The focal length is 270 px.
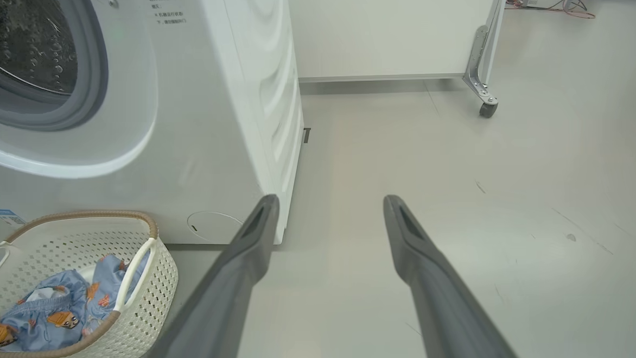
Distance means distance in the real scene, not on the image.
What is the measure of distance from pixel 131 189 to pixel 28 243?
0.235 meters

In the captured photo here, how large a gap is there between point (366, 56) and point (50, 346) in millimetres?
987

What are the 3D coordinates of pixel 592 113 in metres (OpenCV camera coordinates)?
(0.882, -0.211, 0.819)

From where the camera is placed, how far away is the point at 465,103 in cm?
89.8

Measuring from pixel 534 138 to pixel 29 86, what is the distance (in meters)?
1.118

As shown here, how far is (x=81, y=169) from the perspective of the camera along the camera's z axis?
402 mm

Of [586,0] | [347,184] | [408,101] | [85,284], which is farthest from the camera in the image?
[586,0]

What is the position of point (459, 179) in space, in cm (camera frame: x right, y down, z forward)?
(34.4, -0.1, 65.0)

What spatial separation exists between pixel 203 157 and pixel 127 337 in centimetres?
26.3

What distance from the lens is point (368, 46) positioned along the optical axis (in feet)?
2.803

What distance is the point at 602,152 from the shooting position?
689 mm

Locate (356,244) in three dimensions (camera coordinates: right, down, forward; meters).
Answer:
(0.077, 0.131, 0.538)

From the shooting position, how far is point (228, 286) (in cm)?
6.6

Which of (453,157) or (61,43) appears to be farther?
(453,157)

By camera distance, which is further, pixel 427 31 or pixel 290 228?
pixel 427 31

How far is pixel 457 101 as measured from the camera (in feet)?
2.975

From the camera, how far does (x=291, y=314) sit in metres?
0.449

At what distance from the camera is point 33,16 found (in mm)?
455

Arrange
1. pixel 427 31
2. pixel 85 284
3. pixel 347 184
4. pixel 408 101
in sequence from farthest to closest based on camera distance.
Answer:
pixel 408 101, pixel 427 31, pixel 347 184, pixel 85 284

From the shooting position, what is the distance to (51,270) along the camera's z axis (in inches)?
18.81

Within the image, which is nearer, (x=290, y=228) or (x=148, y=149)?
(x=148, y=149)

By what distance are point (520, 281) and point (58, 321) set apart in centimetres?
76.2

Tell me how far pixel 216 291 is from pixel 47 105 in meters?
0.476
